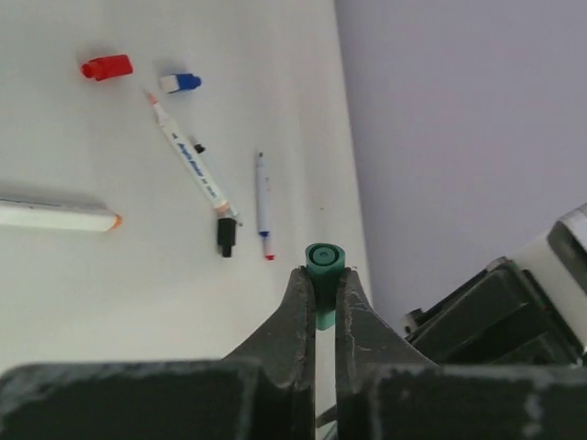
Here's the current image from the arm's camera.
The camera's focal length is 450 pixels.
<question>Which of point [295, 422] and point [306, 372] is at the greater distance from the camera?</question>
<answer>Point [306, 372].</answer>
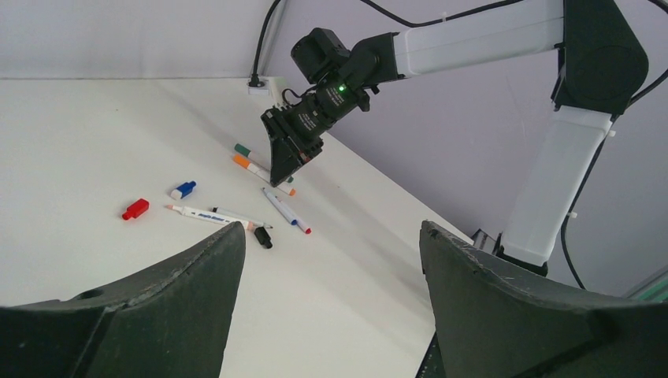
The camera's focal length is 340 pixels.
<question>Which of point [328, 120] and point [429, 192] is at the greater distance from the camera?</question>
<answer>Point [429, 192].</answer>
